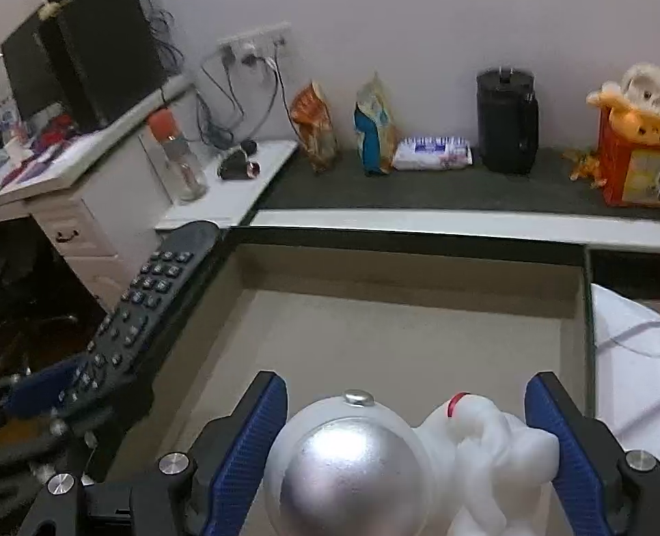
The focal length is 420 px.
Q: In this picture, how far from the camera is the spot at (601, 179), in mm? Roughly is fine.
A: ~801 mm
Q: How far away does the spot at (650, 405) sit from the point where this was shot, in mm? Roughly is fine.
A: ~194 mm
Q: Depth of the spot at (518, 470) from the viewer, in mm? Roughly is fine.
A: ~76 mm
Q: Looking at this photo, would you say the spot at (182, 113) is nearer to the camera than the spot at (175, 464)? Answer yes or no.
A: No
